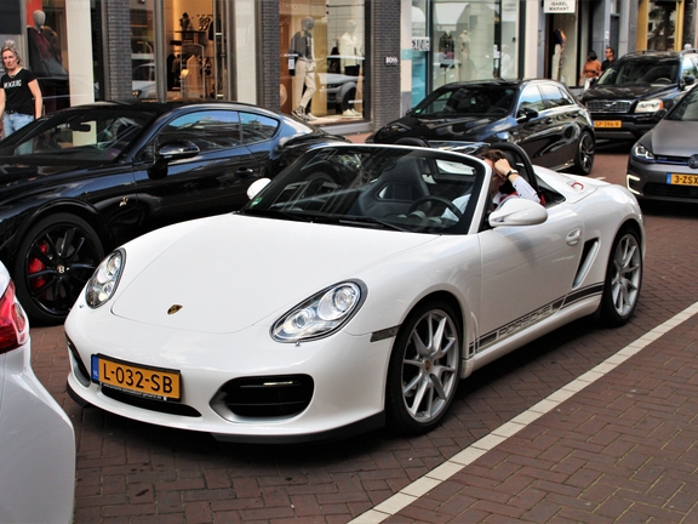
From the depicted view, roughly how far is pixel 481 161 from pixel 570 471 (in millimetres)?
2011

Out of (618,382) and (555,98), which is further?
(555,98)

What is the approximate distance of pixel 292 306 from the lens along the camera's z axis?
4418 mm

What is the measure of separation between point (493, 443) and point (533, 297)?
1200 mm

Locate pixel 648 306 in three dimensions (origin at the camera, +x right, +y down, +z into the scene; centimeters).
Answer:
(227, 33, 747)

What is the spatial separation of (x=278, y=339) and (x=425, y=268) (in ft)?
2.90

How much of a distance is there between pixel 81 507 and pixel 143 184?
163 inches

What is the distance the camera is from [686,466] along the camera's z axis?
443 cm

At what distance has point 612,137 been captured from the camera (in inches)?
719

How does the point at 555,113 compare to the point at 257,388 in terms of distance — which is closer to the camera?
the point at 257,388

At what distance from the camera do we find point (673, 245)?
9930 millimetres

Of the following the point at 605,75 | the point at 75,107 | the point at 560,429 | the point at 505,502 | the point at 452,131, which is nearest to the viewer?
the point at 505,502

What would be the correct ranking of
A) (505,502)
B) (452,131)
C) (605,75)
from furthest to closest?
(605,75) > (452,131) > (505,502)

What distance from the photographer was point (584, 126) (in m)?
14.7

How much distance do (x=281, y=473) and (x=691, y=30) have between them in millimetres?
38614

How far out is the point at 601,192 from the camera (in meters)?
6.72

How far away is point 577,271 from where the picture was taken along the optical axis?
20.3 ft

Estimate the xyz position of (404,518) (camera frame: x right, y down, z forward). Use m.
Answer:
(0.22, 1.02, 3.92)

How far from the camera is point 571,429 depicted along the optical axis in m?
4.91

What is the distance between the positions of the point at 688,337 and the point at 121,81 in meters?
11.1

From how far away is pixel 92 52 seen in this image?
1537cm

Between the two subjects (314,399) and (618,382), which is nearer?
(314,399)

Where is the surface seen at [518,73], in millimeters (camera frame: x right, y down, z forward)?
(4714, -5255, 27578)
